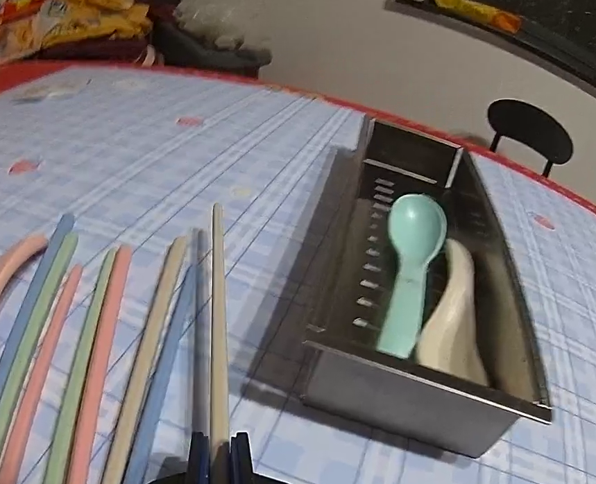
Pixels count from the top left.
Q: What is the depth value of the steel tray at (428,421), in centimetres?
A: 14.4 cm
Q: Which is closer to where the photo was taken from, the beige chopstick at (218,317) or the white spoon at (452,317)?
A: the beige chopstick
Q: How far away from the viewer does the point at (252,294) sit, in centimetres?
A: 20.4 cm
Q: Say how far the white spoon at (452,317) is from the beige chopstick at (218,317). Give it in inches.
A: 4.4 in
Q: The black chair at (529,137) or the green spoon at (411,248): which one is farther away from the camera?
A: the black chair
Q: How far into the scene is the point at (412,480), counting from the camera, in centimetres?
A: 13.7 cm
